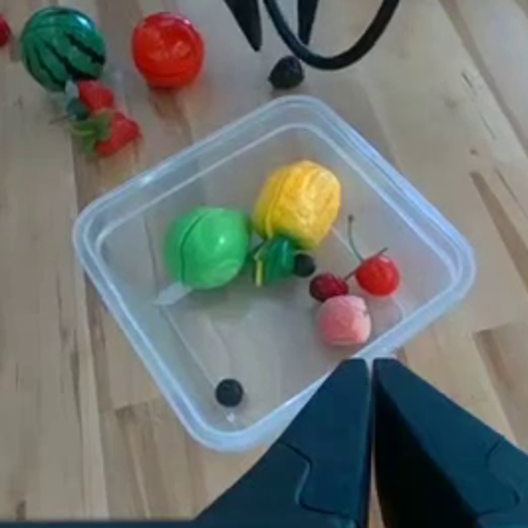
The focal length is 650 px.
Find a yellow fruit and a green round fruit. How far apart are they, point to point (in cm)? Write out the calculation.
Yellow fruit: at (298, 197), depth ≈ 39.2 cm
Green round fruit: at (60, 38), depth ≈ 45.2 cm
Offset in the image plane ≈ 20.5 cm
Depth offset = 45.2 - 39.2 = 6.0 cm
Distance = sqrt(offset in the image plane^2 + depth offset^2) = sqrt(20.5^2 + 6.0^2) = 21.4 cm
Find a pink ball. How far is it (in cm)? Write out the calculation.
Location: (344, 316)
Edges: (318, 320), (370, 320)
Apparent span = 370 - 318 = 52 px
Physical span ≈ 3.0 cm
Depth = focal length * physical span / apparent span = 650 * 3.0 / 52 = 37.5 cm
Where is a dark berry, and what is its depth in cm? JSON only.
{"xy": [286, 82], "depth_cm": 48.5}
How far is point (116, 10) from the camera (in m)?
0.538
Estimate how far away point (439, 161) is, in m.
0.448
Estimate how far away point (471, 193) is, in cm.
43.4
